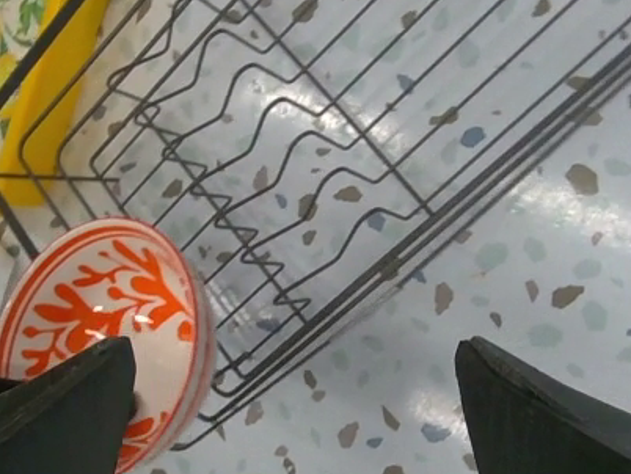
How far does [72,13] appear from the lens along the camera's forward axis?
0.374 meters

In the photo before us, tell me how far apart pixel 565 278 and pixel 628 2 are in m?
0.165

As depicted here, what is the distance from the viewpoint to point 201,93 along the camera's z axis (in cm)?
46.6

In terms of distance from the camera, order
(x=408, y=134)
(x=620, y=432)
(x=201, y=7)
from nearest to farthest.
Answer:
(x=620, y=432) → (x=408, y=134) → (x=201, y=7)

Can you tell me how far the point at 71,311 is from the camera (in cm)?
29.4

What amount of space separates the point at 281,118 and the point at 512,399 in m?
0.360

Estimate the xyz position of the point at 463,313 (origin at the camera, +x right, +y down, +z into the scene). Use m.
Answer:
(0.095, 0.049, 0.397)

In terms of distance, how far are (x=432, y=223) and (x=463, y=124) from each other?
69mm

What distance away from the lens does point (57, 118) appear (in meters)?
0.487

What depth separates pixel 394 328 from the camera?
1.353 ft

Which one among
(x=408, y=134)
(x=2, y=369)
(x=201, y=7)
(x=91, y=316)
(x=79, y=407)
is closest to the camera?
(x=79, y=407)

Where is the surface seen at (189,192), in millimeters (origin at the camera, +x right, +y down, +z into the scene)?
(-96, -34, 468)

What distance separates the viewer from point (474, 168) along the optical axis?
39.8 cm

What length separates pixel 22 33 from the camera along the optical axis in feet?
1.619

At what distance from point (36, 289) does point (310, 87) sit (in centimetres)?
23.7

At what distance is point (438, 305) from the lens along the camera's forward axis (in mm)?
403

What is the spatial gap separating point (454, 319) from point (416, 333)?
0.026 m

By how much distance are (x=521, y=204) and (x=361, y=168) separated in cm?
10.6

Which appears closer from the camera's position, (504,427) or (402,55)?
(504,427)

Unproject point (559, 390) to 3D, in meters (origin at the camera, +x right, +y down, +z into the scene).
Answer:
(0.040, 0.025, 0.101)

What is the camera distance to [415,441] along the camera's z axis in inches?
15.97

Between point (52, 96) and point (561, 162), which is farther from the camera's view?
point (52, 96)

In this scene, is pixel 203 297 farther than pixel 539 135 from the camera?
No
